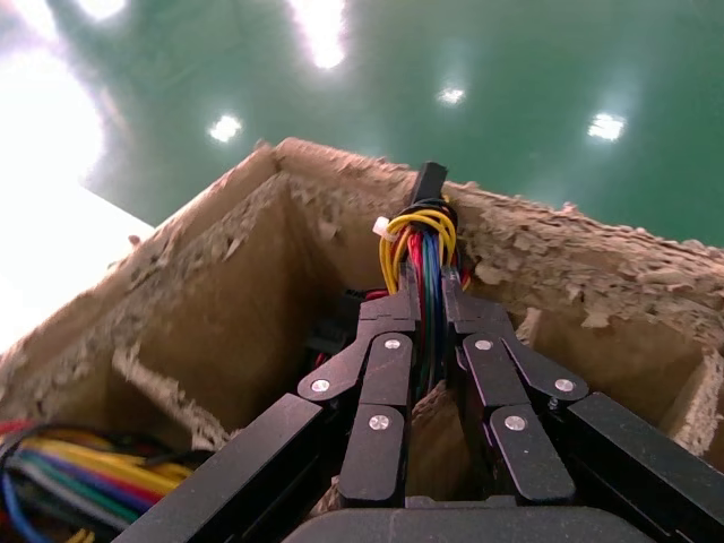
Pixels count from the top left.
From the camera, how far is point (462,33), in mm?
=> 2267 mm
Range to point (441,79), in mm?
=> 2016 mm
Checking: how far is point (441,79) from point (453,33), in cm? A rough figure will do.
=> 42 cm
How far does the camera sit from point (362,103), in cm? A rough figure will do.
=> 195 cm
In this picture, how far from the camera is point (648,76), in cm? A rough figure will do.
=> 192 cm
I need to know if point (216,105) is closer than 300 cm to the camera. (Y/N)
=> Y
